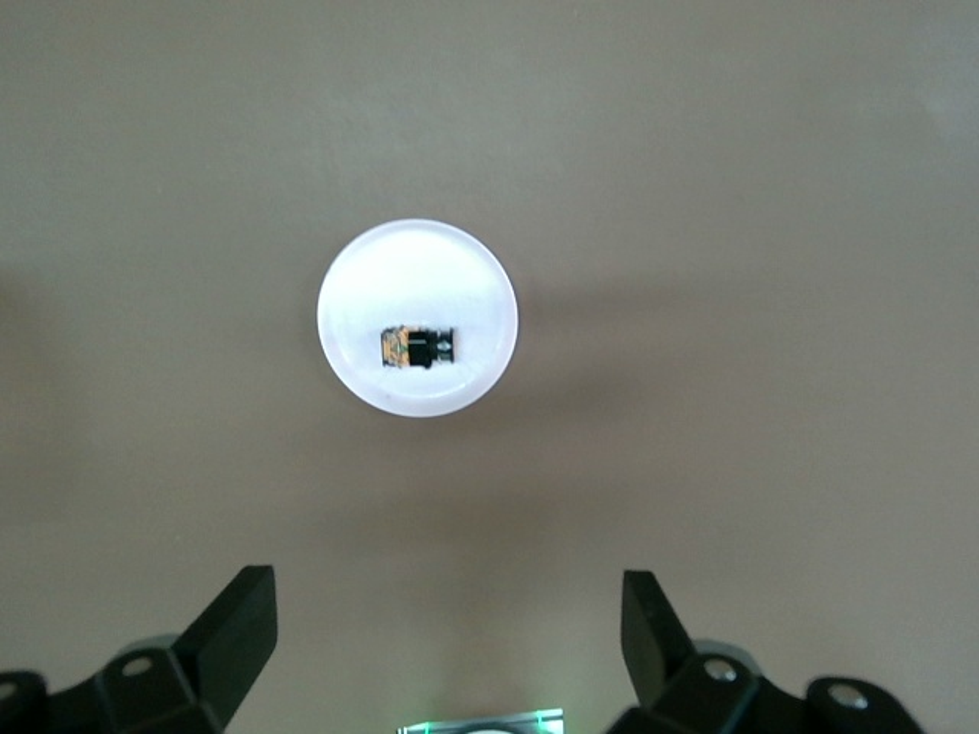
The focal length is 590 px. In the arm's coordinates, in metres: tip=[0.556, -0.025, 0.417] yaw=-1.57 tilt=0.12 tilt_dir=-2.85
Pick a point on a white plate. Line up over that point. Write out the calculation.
White plate: at (426, 274)
Spot straight below the gripper: (462, 333)
Error right in the picture ≈ -0.033 m
Error up in the picture ≈ 0.056 m
Picture right, in the arm's axes = (cos(yaw), sin(yaw)) = (cos(-1.57), sin(-1.57)) = (0.001, -1.000)
Picture up, in the arm's axes = (-sin(yaw), cos(yaw)) = (1.000, 0.001)
Move = error right · picture right + error up · picture up = -0.033 · (0.001, -1.000) + 0.056 · (1.000, 0.001) = (0.056, 0.033) m
Target = tip + move = (0.556, -0.025) + (0.056, 0.033) = (0.612, 0.008) m
Distance to move = √(0.056² + 0.033²) = 0.065 m
Lined up before the move (within 0.02 m)? 0.065 ≥ 0.02, so no
